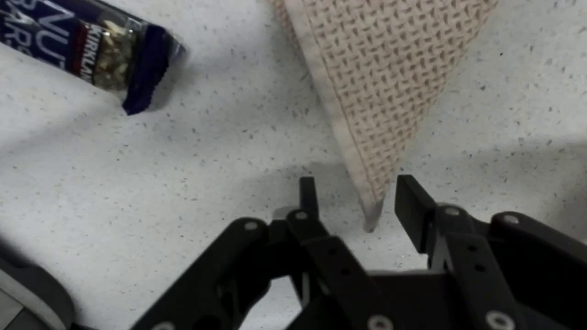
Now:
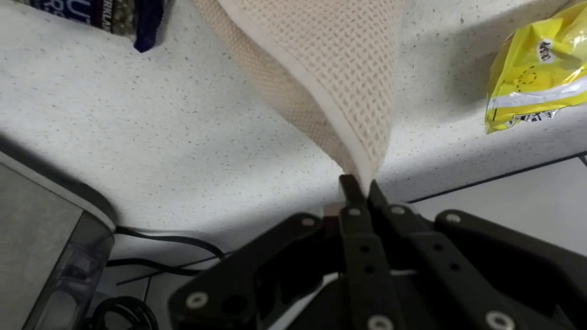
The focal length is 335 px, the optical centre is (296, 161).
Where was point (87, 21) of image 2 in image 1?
[60, 64]
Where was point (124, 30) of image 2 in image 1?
[111, 82]
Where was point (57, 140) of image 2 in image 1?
[13, 209]
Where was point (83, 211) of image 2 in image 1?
[23, 308]
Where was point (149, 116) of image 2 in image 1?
[134, 196]
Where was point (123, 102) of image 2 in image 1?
[102, 175]
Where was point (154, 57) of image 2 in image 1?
[152, 123]
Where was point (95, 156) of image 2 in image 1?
[58, 236]
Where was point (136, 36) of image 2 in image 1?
[127, 93]
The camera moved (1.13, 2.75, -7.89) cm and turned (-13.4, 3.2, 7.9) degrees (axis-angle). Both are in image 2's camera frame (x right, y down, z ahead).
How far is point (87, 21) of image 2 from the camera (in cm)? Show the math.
In image 1: (60, 64)
Lens distortion: small
With the camera's turn undone = (60, 64) rotated by (13.4, -3.2, -7.9) degrees = (-12, 6)
Disparity in x = -12 − 87 = -99 px
Pixels from centre = -12 − 296 = -308 px
Depth = (focal length × move right − pixels from centre × move ahead) ÷ disparity = (335 × 1.13 − (-308) × (-7.89)) ÷ (-99) = (378.55 − 2430.12) ÷ (-99) = -2051.57 ÷ (-99) = 20.7 cm
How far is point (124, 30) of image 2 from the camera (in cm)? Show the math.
In image 1: (111, 82)
Lens distortion: small
With the camera's turn undone = (111, 82) rotated by (13.4, -3.2, -7.9) degrees = (53, 20)
Disparity in x = 53 − 124 = -71 px
Pixels from centre = 53 − 296 = -243 px
Depth = (focal length × move right − pixels from centre × move ahead) ÷ disparity = (335 × 1.13 − (-243) × (-7.89)) ÷ (-71) = (378.55 − 1917.27) ÷ (-71) = -1538.72 ÷ (-71) = 21.7 cm
